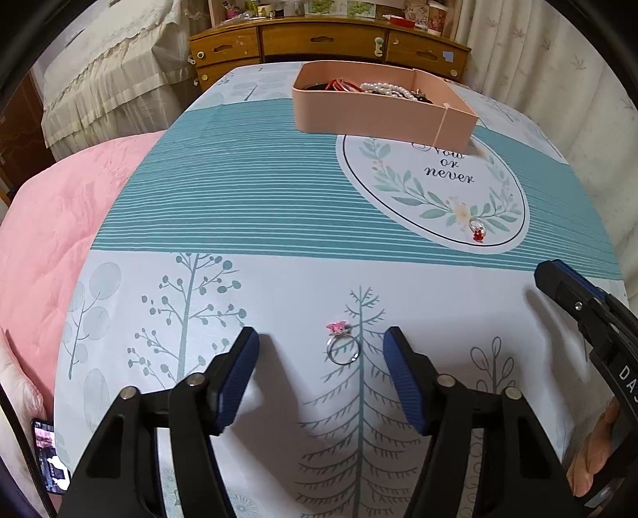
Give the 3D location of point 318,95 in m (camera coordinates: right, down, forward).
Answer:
(0.001, -0.149, 0.171)

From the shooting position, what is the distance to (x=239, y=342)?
0.329 feet

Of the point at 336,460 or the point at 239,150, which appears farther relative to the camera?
the point at 239,150

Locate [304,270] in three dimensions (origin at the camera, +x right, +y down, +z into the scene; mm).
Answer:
(-8, 0, 142)

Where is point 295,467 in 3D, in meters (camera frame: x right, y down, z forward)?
(-0.011, 0.098, 0.093)

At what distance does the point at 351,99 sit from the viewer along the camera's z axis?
0.172 metres

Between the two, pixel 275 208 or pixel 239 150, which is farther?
pixel 239 150

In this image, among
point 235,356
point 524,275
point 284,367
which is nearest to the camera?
point 235,356

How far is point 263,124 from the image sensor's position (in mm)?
220

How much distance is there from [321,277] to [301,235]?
3.2cm

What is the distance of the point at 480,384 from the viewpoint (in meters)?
0.108

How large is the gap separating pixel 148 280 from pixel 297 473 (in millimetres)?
151

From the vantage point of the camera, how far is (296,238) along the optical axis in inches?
5.98

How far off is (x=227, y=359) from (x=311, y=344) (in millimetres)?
48

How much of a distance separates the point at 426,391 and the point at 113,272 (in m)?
0.214

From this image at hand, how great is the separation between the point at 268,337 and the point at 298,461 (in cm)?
6.9

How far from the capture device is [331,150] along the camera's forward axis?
19.4 cm

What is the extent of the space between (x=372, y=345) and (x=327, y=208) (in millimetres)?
94

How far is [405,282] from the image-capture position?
13.8 centimetres

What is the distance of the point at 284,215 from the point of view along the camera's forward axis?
161 millimetres

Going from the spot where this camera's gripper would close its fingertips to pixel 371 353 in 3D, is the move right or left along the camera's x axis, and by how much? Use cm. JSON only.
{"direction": "right", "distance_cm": 2.9}

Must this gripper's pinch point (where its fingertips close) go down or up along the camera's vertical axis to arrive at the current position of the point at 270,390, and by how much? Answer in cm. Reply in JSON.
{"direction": "down", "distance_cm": 2.6}

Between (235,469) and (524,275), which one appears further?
(524,275)

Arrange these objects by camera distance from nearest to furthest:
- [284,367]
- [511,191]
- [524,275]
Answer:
[284,367], [524,275], [511,191]

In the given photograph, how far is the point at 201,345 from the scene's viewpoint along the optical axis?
0.400 feet

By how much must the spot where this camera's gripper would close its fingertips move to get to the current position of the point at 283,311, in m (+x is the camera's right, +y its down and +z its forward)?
(-0.018, -0.012, 0.000)

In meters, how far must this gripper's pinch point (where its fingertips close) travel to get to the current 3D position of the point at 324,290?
0.024
